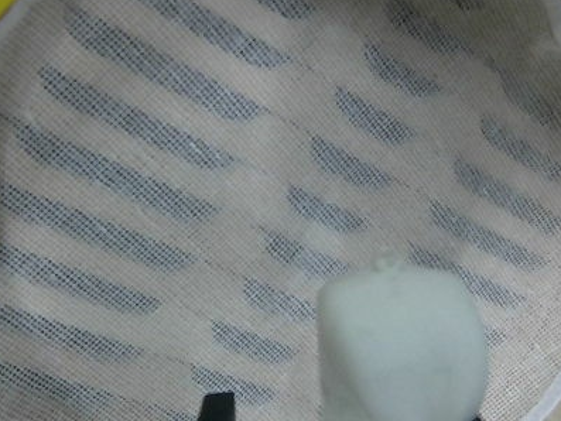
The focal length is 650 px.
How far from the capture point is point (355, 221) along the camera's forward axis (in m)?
0.22

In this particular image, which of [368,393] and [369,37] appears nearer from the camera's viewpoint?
[368,393]

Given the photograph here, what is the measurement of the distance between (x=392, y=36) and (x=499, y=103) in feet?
0.14

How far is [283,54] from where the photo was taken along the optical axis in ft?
0.64

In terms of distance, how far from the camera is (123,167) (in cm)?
18.9

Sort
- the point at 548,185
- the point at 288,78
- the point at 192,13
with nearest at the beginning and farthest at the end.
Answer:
the point at 192,13, the point at 288,78, the point at 548,185

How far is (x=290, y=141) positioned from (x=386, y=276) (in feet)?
0.19

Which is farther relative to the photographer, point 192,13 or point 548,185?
point 548,185

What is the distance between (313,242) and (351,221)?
15 millimetres

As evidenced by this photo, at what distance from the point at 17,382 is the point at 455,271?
147 mm

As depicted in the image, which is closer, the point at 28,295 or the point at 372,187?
the point at 28,295

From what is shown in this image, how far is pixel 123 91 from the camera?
7.13 inches

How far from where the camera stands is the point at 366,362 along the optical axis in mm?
155

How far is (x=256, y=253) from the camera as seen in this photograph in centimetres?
21.4

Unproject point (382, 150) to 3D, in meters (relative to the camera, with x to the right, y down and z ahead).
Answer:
(0.034, -0.020, 0.216)

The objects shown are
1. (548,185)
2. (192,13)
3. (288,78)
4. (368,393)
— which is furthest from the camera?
(548,185)

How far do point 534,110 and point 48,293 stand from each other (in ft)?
0.53

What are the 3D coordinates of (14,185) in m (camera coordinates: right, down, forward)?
(-0.071, -0.007, 0.174)

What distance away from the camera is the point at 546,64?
205 millimetres

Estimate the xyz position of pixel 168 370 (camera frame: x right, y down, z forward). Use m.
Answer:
(-0.036, 0.051, 0.210)

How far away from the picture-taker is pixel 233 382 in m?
0.22

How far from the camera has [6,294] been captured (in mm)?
181

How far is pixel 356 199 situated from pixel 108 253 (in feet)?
0.27
